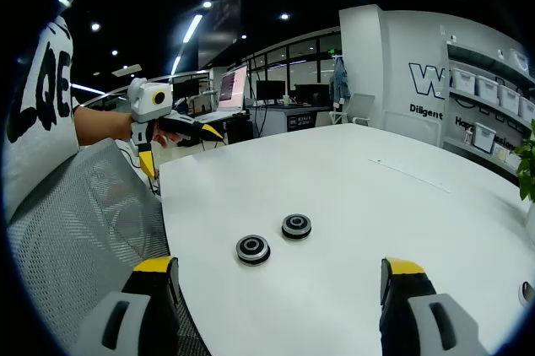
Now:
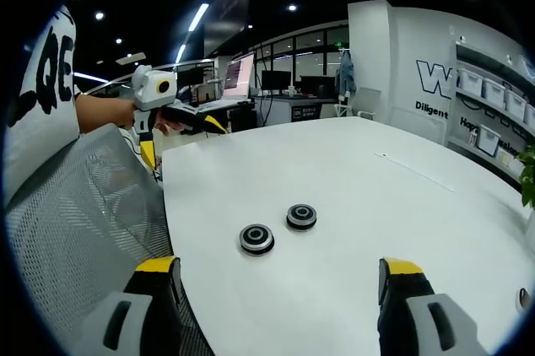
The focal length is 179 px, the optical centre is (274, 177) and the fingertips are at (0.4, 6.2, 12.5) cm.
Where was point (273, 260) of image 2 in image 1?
[270, 269]
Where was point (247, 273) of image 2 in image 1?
[245, 282]
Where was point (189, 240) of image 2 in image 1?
[188, 252]
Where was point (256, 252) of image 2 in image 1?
[252, 262]
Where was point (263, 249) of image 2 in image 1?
[260, 259]
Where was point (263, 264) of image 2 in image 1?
[260, 273]
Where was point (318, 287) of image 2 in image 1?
[315, 294]
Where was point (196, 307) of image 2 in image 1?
[195, 316]
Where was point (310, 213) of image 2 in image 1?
[305, 223]
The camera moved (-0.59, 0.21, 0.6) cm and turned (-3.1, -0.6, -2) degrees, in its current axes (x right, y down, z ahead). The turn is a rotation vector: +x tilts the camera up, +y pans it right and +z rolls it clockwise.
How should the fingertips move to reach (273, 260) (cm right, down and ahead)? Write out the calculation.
Match in image 1: (270, 269)
Lens distortion: small
Without the rotation = (270, 269) rotated by (3.1, 0.6, 2) degrees = (269, 257)
Disparity in x = 269 - 273 = -4 px, too small to triangulate
Depth by eye ~ 20.2 cm
Right of the camera ~ -0.1 cm
Down from the camera ~ 10.2 cm
From the fingertips = (right, down, depth) - fingertips = (-0.1, 10.2, 20.2) - (0.4, 6.2, 12.5) = (-0.5, 4.0, 7.7) cm
Between the fingers? no
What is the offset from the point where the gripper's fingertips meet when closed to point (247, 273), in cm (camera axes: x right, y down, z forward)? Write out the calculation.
Match in image 1: (245, 282)
Lens distortion: too large to triangulate
Depth by eye ~ 18.5 cm
Right of the camera ~ -3.1 cm
Down from the camera ~ 11.2 cm
From the fingertips = (right, down, depth) - fingertips = (-3.1, 11.2, 18.5) - (0.4, 6.2, 12.5) = (-3.5, 5.0, 6.0) cm
Between the fingers? no
